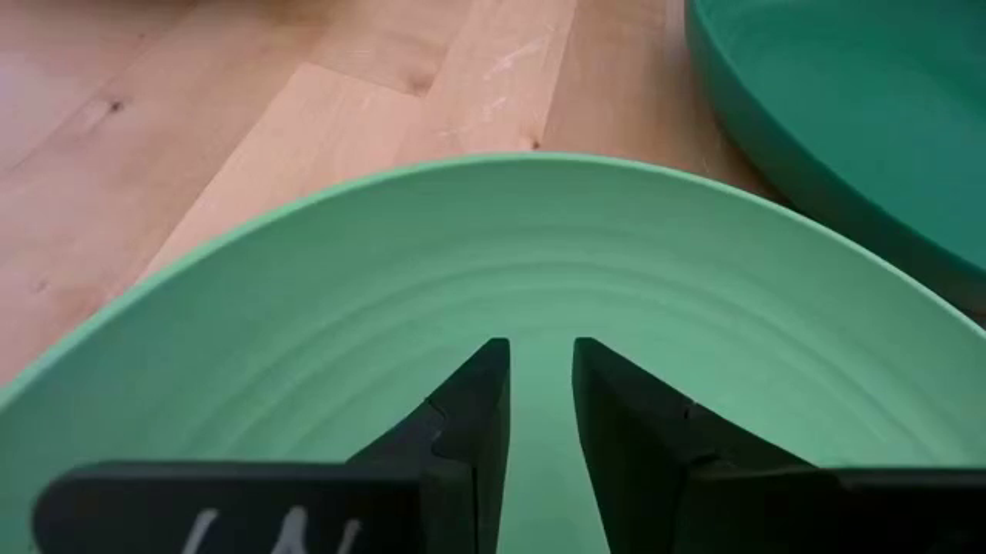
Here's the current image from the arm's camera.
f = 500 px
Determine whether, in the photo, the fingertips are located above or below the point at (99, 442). above
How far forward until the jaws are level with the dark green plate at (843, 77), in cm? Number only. 18.6
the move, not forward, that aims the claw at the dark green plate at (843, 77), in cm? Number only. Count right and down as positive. 17.2, -6.8
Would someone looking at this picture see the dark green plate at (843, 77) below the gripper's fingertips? no
